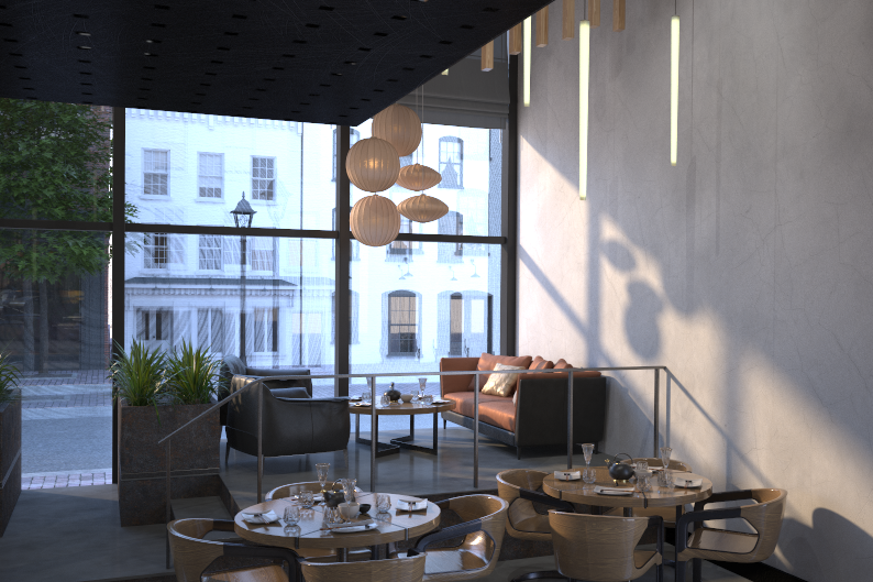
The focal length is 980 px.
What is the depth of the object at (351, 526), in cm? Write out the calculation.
Opposite edges: (326, 530), (377, 522)
Physical span: about 26.3 cm
Span in the image = sqrt((377 - 326)^2 + (530 - 522)^2) = 52 px
Depth = focal length * physical span / span in the image = 980 * 26.3 / 52 = 495.7 cm
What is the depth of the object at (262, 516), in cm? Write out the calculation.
Opposite edges: (240, 514), (279, 517)
Physical span: about 20.6 cm
Span in the image = sqrt((279 - 240)^2 + (517 - 514)^2) = 39 px
Depth = focal length * physical span / span in the image = 980 * 20.6 / 39 = 517.6 cm
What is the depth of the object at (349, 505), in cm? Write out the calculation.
Opposite edges: (348, 478), (348, 521)
Physical span: about 22.7 cm
Span in the image = 521 - 478 = 43 px
Depth = focal length * physical span / span in the image = 980 * 22.7 / 43 = 517.3 cm
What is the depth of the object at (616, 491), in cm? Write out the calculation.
Opposite edges: (593, 489), (634, 493)
Physical span: about 25.2 cm
Span in the image = sqrt((634 - 593)^2 + (493 - 489)^2) = 41 px
Depth = focal length * physical span / span in the image = 980 * 25.2 / 41 = 602.3 cm
